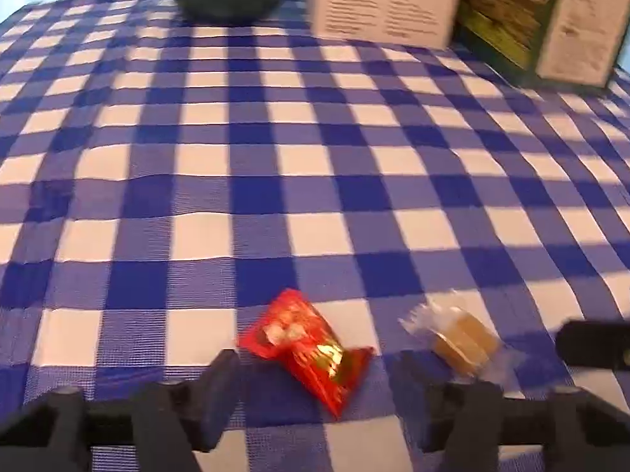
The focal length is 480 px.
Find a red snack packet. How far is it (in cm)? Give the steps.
Position in the image: (291, 334)
Edge pixels: (263, 314), (357, 383)
Span in the image = sqrt((357 - 263)^2 + (383 - 314)^2) = 117 px
True span ≈ 4.2 cm
Distance = focal length * true span / span in the image = 480 * 4.2 / 117 = 17.2 cm
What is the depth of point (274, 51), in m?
0.374
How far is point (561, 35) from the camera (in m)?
0.352
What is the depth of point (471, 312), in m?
0.204
